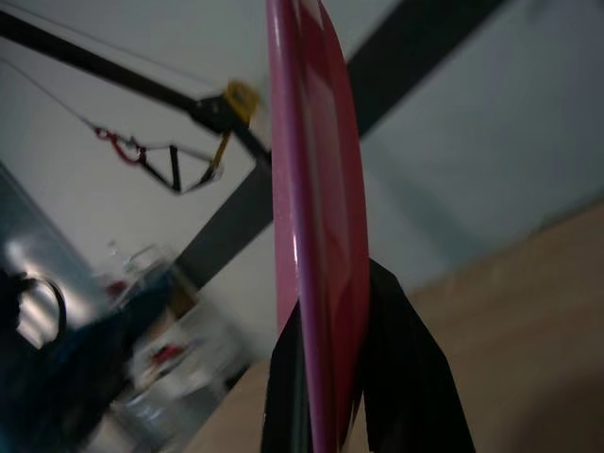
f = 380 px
The surface at (292, 203) appears at a camera distance of 60 millimetres.
The straight-line distance between the surface at (386, 278) and the surface at (392, 310) is 11 millimetres.
A straight line from the surface at (316, 58) to the surface at (292, 203) would be 31 millimetres long.
Looking through the camera, the surface at (316, 58) is about 72 millimetres away.
Judging by eye, the surface at (392, 310) is 73 millimetres from the camera.
The surface at (386, 278) lies at roughly 84 millimetres from the camera.
The surface at (361, 289) sits 72 millimetres from the camera.
